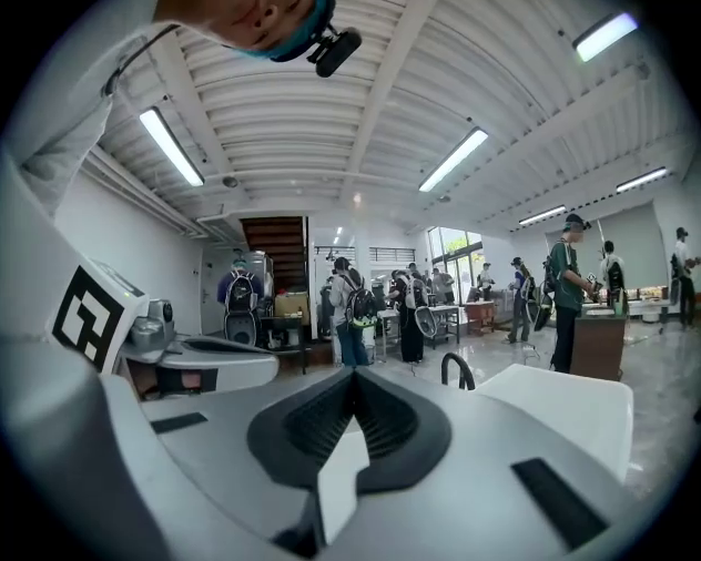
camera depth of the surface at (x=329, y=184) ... 2.624 m.
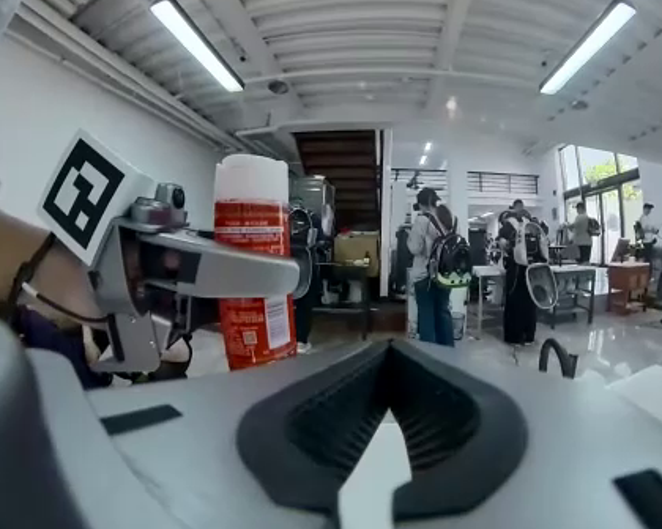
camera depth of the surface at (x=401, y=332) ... 2.978 m.
